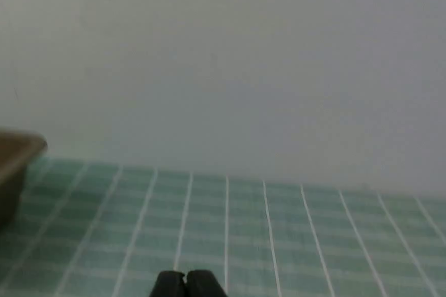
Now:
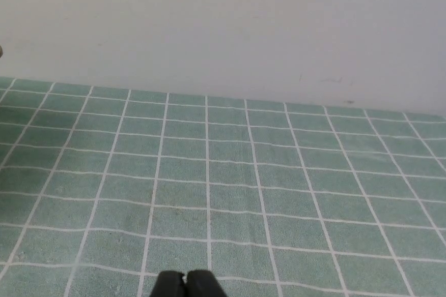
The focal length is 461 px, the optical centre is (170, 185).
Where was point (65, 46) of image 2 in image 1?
[99, 130]
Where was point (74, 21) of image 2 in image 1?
[108, 109]
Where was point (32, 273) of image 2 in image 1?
out of view
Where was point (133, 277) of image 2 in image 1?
out of view
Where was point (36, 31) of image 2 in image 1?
[74, 117]
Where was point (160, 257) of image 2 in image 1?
out of view
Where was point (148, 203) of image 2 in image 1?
hidden
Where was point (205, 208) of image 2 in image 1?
hidden
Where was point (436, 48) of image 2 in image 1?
out of view
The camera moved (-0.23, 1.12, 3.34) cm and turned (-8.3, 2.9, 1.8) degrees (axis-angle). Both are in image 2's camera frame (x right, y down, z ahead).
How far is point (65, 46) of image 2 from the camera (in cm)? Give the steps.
Same point in image 1: (99, 130)
Lens distortion: small
Corrected for the turn = (99, 130) rotated by (8.3, -2.9, -1.8) degrees = (70, 62)
Shift in y = 62 - 46 = 16 px
Pixels from centre = 62 - 185 = -123 px
Depth = (focal length · move down - pixels from centre · move ahead) / shift = (461 · 1.12 - (-123) · 3.34) / 16 = (516.32 - (-410.82)) / 16 = 927.14 / 16 = 57.9 cm
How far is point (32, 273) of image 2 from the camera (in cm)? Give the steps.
Same point in image 1: out of view, so can't triangulate
Estimated depth ≈ 32.8 cm
